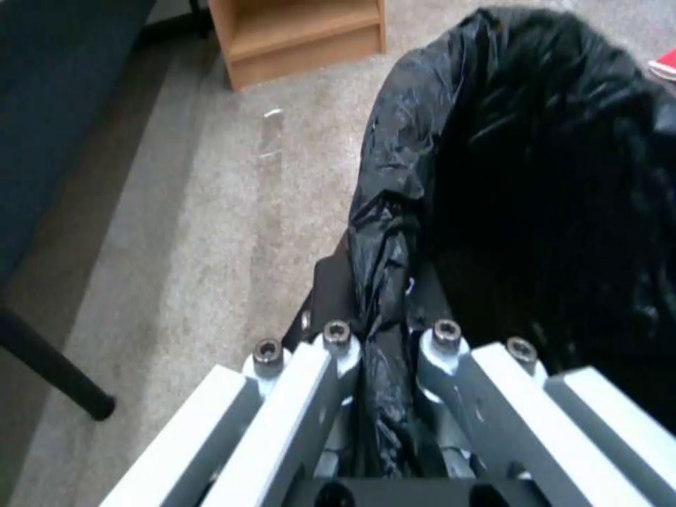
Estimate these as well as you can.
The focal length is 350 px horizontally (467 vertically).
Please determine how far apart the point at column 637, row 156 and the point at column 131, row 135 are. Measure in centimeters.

approx. 97.0 cm

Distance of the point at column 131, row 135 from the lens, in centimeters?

approx. 85.0 cm

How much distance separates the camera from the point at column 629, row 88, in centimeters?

approx. 16.1 cm

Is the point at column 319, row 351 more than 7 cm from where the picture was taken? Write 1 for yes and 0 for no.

1

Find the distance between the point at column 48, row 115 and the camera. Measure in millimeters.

approx. 405 mm

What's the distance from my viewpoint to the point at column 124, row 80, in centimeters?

approx. 103.0 cm

